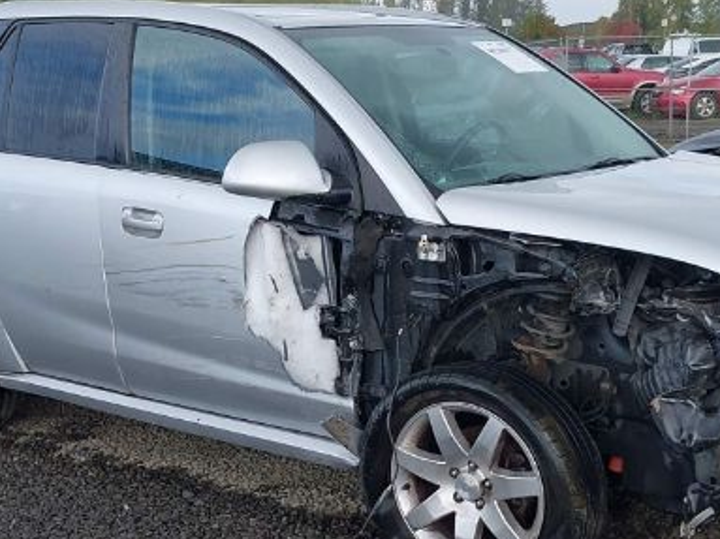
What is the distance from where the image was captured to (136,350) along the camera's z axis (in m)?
4.59

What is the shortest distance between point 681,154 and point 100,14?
230 cm

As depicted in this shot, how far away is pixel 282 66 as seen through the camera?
167 inches

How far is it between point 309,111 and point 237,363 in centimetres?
88

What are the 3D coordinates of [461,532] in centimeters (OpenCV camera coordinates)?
(31, 80, 378)

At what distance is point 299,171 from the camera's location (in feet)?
12.5

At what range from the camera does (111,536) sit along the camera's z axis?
14.3ft

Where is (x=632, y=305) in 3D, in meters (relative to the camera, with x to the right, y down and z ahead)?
(0.77, 0.10, 3.54)

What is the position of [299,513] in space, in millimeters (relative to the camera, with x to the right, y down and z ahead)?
(-217, 879, 4497)

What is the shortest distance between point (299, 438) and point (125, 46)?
162 cm

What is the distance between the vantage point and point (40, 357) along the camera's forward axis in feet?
16.3

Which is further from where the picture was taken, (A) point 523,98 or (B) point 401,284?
(A) point 523,98

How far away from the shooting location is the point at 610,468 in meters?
3.71

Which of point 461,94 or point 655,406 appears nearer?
point 655,406

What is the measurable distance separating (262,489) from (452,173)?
1.52 metres

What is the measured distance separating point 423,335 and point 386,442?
358 millimetres

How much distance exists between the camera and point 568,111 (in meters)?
4.89

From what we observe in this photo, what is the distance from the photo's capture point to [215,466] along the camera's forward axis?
16.6 ft

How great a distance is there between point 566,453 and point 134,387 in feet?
6.02

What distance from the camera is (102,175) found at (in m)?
4.63
